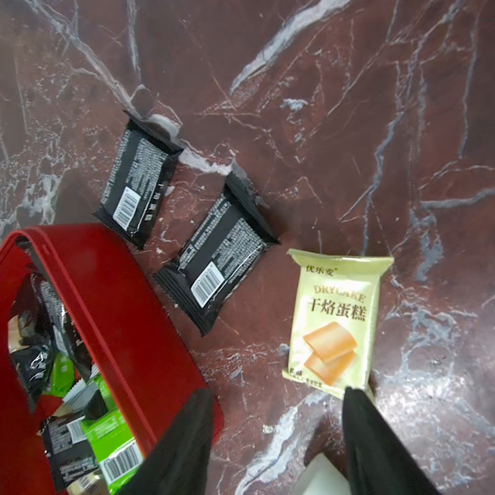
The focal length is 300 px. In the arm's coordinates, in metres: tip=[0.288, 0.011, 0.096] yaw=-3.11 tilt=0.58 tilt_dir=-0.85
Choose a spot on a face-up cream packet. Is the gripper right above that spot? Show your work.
Face-up cream packet: at (336, 322)
Where the gripper would land: (328, 331)
Offset right in the picture ≈ 0.004 m
Offset up in the picture ≈ 0.006 m
Picture right, in the arm's axes = (cos(yaw), sin(yaw)) = (cos(-3.11), sin(-3.11)) = (-1.000, -0.032)
Picture up, in the arm's axes = (-sin(yaw), cos(yaw)) = (0.032, -1.000)
Move = offset right × picture right + offset up × picture up = 0.004 × (-1.000, -0.032) + 0.006 × (0.032, -1.000) = (-0.004, -0.006) m
New position = tip + move = (0.288, 0.011) + (-0.004, -0.006) = (0.284, 0.005) m
Distance to move = √((-0.004)² + (-0.006)²) = 0.007 m
Lined up (within 0.02 m)? 0.007 < 0.02, so yes
